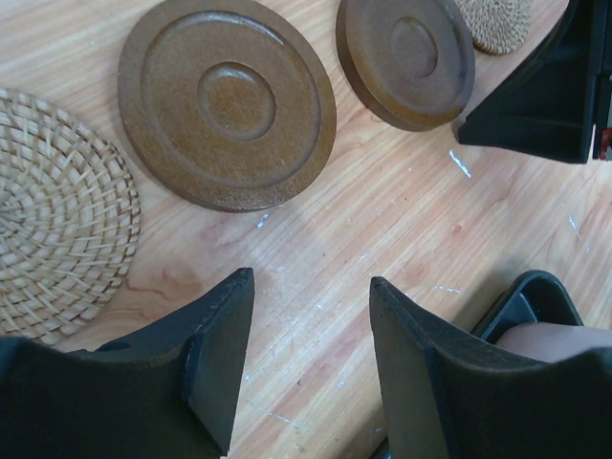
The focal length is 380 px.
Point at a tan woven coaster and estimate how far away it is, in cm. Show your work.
Position in the image: (69, 195)
Edges: (70, 116), (70, 334)
Size in the image = 334 - 116 = 218 px
Actual size ≈ 9.2 cm
Distance = focal length * actual size / size in the image = 380 * 9.2 / 218 = 16.0 cm
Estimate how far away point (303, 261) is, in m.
0.207
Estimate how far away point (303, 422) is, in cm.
20.1
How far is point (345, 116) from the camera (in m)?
0.225
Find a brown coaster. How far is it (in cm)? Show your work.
Position in the image: (228, 104)
Edges: (120, 105), (335, 105)
Size in the image = 335 - 120 = 215 px
Actual size ≈ 10.9 cm
Distance = focal length * actual size / size in the image = 380 * 10.9 / 215 = 19.3 cm
